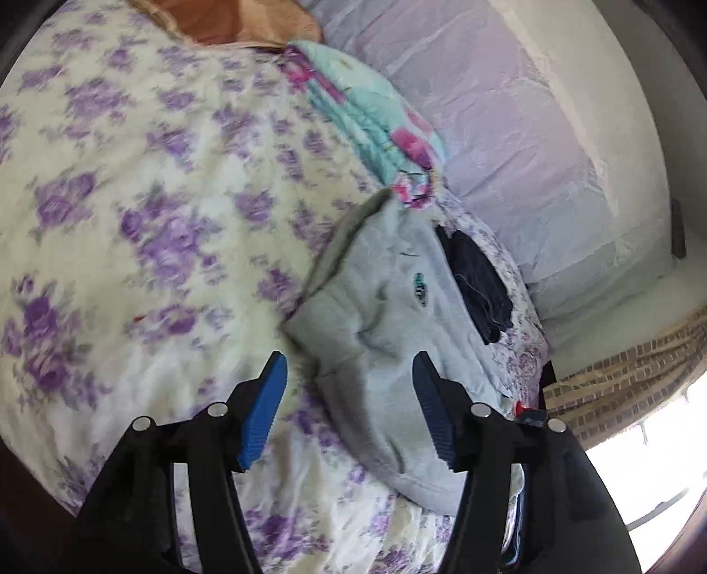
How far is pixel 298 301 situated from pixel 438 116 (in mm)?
819

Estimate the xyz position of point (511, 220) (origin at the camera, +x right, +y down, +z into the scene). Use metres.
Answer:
(0.582, -0.253, 0.829)

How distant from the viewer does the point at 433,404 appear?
0.09m

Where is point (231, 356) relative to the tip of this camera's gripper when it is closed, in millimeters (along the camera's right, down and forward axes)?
(-65, 2, 8)

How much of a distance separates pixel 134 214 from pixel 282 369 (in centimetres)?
12.0

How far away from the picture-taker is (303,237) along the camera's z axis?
9.64 inches

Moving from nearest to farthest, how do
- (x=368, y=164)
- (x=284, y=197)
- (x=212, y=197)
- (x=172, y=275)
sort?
(x=172, y=275) < (x=212, y=197) < (x=284, y=197) < (x=368, y=164)

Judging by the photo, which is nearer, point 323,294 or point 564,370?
point 323,294

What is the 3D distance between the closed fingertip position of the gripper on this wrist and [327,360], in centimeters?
3.9

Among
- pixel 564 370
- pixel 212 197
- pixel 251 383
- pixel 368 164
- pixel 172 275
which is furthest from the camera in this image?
pixel 564 370

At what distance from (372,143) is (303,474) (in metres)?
0.52

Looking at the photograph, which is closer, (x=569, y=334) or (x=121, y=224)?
(x=121, y=224)

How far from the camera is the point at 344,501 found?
0.14 m

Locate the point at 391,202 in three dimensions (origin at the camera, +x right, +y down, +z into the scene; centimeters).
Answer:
(4.4, -9.3, 27.3)

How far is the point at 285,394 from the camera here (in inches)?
6.05

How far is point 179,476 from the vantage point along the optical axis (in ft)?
0.28

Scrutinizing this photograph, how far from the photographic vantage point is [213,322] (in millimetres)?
138

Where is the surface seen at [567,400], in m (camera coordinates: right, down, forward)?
(0.851, 0.426, 0.742)

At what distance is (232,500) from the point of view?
0.04 metres

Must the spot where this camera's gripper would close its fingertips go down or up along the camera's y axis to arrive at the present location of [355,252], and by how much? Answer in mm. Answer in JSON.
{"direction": "up", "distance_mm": 66}

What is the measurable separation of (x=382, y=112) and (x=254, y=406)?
0.53 metres

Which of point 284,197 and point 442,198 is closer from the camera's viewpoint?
point 284,197

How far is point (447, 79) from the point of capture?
0.61 meters

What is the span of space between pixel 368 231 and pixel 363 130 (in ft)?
1.08

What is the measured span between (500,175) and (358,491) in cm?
96.0

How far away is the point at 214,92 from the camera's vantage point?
0.705 feet

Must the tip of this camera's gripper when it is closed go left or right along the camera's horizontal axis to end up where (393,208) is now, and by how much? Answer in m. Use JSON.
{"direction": "right", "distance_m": 0.046}
